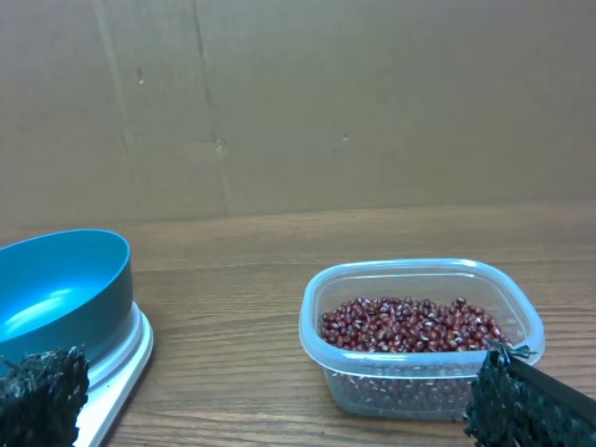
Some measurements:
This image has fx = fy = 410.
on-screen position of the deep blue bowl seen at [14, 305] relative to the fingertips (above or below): Above.
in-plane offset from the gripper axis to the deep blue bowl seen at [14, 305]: Left by 257 mm, down by 157 mm.
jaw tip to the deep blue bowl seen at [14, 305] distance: 384 mm.
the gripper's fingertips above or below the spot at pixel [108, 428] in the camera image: Above.
